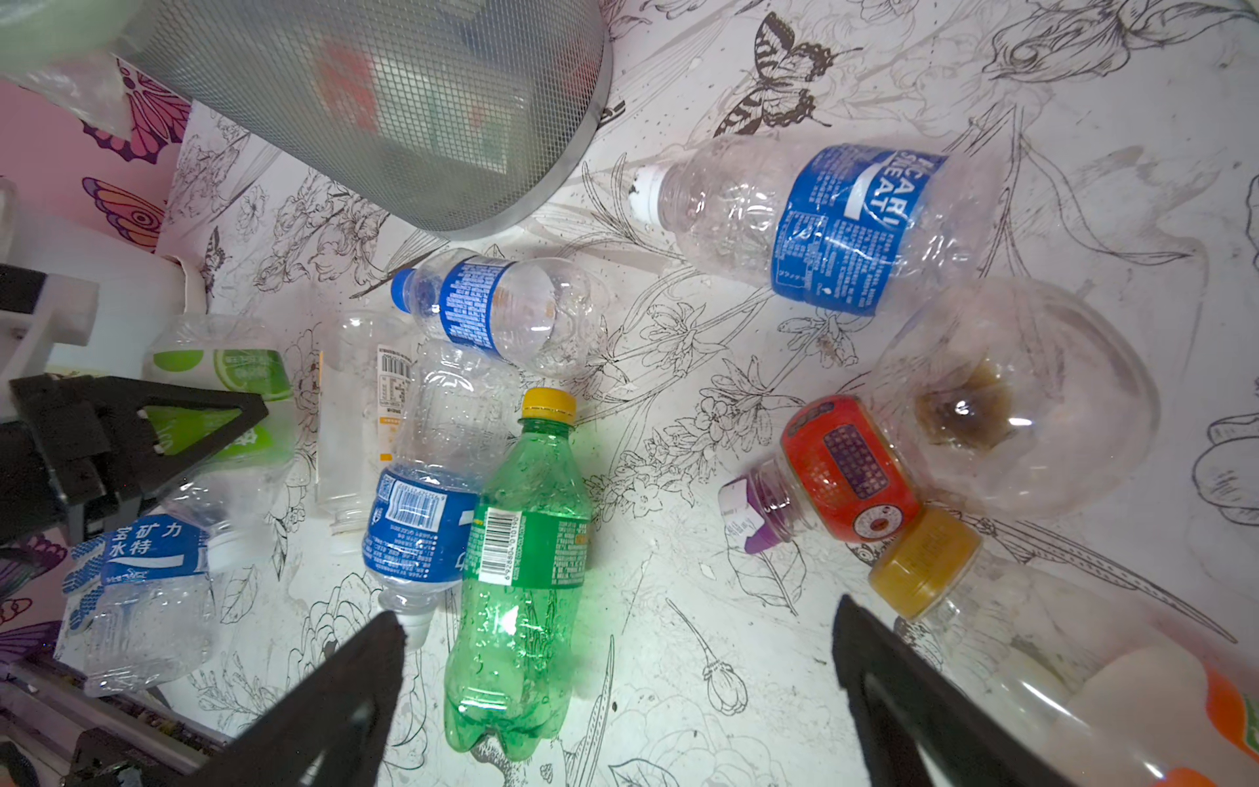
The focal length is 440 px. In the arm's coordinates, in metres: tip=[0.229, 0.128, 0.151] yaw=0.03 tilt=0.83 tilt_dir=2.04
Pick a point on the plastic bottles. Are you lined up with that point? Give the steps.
Plastic bottles: at (522, 545)
Where the gripper would land if it went straight down: (742, 570)
Error right in the picture ≈ -0.090 m
Error up in the picture ≈ 0.012 m
Picture right, in the arm's axes = (cos(yaw), sin(yaw)) = (cos(0.03), sin(0.03)) = (1.000, 0.030)
Picture up, in the arm's axes = (-sin(yaw), cos(yaw)) = (-0.030, 1.000)
Move = error right * picture right + error up * picture up = -0.090 * (1.000, 0.030) + 0.012 * (-0.030, 1.000) = (-0.090, 0.009) m
New position = tip + move = (0.229, 0.128) + (-0.090, 0.009) = (0.139, 0.137) m
Length of the move = sqrt((-0.090)^2 + 0.009^2) = 0.090 m
Lined up (within 0.02 m)? 0.090 >= 0.02, so no
